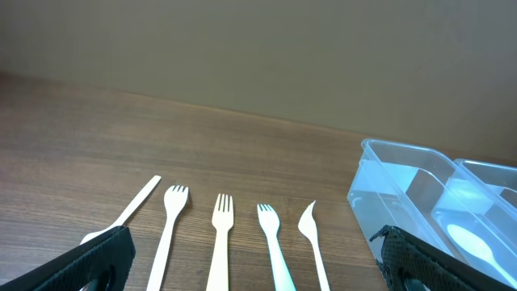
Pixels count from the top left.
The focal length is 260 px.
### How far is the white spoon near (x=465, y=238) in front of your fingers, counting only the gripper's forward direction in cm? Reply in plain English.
18.9 cm or so.

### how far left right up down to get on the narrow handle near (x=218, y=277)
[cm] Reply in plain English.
Go 3.9 cm to the left and 15.8 cm down.

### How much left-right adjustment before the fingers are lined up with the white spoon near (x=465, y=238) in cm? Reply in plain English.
Should be 27.9 cm to the right.

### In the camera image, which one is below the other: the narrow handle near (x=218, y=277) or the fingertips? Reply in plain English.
In the camera image, the narrow handle near (x=218, y=277) is below the fingertips.

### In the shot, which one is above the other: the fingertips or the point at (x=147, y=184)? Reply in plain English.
In the shot, the point at (x=147, y=184) is above the fingertips.

